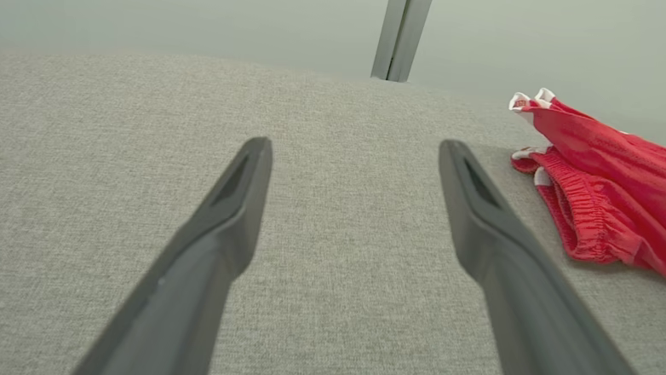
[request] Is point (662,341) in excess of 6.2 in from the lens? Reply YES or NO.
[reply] YES.
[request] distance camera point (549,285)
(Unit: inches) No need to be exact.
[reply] 3 in.
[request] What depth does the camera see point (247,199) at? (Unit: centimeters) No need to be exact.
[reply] 9 cm.
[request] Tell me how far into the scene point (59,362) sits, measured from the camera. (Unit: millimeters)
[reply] 189 mm.
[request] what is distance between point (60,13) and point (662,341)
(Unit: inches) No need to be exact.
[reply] 35 in.
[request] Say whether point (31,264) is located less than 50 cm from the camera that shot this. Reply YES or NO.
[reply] YES.
